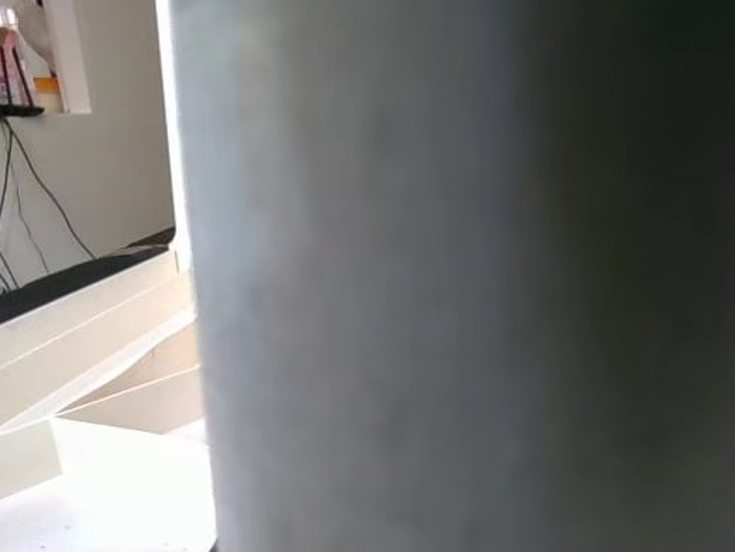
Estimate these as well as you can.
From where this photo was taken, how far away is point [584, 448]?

Point [584, 448] sits about 6.6 cm away.

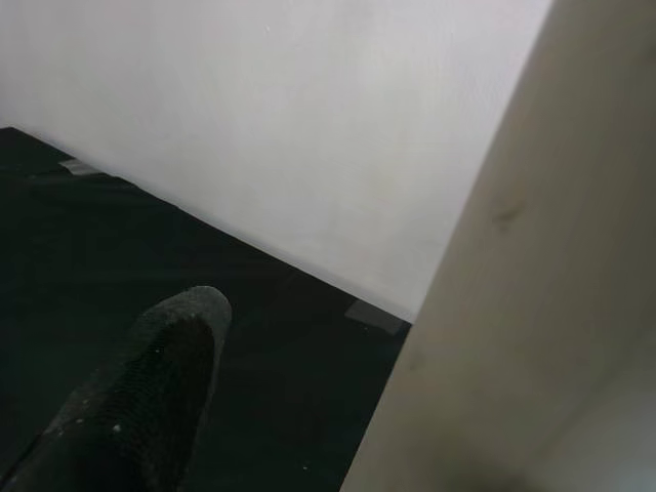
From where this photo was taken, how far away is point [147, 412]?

Point [147, 412] sits about 6.5 cm away.

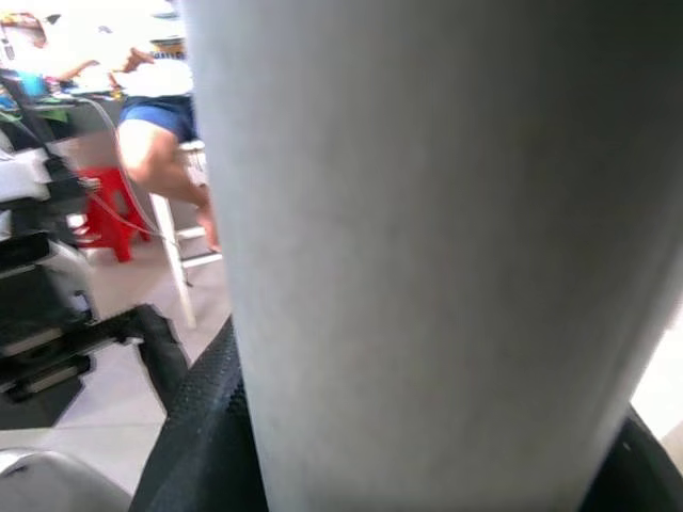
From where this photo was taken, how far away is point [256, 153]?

Point [256, 153] sits about 4.5 cm away.

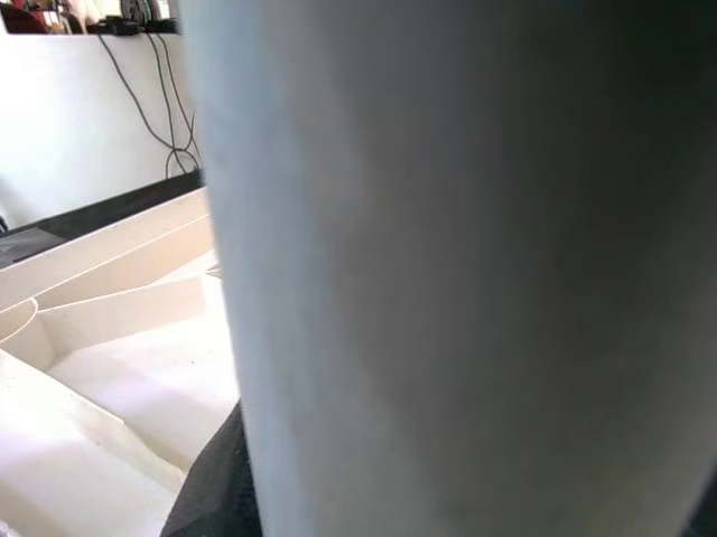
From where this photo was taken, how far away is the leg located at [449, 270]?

The leg located at [449, 270] sits about 7.7 cm away.

